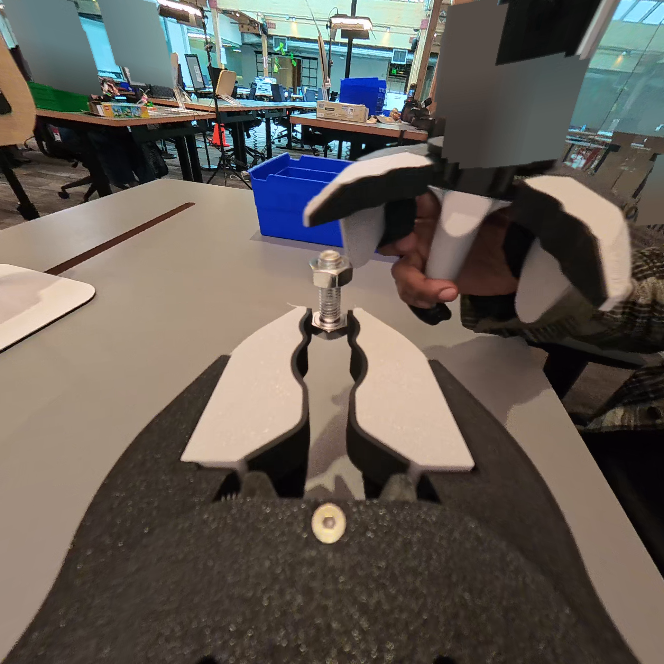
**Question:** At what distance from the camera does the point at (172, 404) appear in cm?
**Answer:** 8 centimetres

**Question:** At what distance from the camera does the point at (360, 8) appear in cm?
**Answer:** 488 centimetres

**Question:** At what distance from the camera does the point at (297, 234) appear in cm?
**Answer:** 49 centimetres

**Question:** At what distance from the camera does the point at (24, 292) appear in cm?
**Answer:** 31 centimetres

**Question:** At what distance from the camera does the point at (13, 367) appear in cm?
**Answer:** 24 centimetres

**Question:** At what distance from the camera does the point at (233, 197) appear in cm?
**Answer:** 66 centimetres

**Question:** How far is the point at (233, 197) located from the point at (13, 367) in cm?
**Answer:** 54 centimetres

